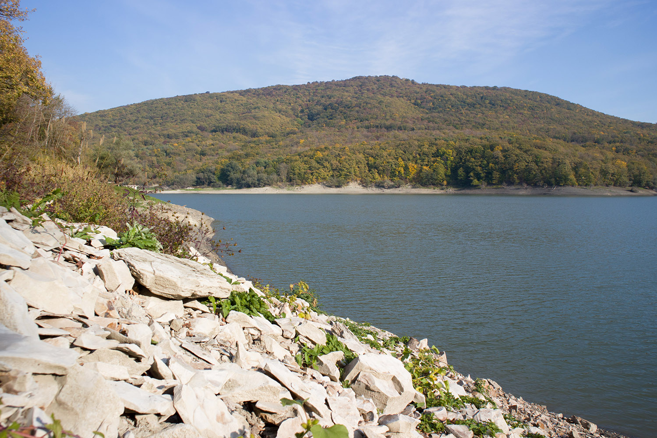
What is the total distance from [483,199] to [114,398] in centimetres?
6924

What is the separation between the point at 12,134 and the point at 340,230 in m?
18.1

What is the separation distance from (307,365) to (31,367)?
2.65 m

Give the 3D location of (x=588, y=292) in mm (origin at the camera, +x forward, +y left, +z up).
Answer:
(12867, -9113, -2583)

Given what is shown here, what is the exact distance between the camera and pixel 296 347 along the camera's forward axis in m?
4.41

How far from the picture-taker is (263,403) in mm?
2955

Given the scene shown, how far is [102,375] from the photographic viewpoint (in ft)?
7.98

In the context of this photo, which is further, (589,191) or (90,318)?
(589,191)

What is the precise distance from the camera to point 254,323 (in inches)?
177

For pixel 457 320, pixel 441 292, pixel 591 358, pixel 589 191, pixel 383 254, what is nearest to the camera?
pixel 591 358

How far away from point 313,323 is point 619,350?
8.16 meters

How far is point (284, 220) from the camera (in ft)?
104

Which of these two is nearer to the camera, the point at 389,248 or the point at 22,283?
the point at 22,283

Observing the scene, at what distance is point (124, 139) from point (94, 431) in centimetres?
4053

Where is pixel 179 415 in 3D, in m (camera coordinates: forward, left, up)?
(2.41, 0.98, -1.29)

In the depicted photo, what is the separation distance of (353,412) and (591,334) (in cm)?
898

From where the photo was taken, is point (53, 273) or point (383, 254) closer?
point (53, 273)

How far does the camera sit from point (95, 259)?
4.55 m

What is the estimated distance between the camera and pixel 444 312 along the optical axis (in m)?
10.6

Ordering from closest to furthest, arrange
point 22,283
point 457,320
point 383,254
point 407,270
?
point 22,283 → point 457,320 → point 407,270 → point 383,254

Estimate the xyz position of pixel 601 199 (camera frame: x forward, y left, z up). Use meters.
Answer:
(68.19, -50.65, 3.61)

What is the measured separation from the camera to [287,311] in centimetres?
575

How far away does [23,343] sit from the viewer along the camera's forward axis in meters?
2.14
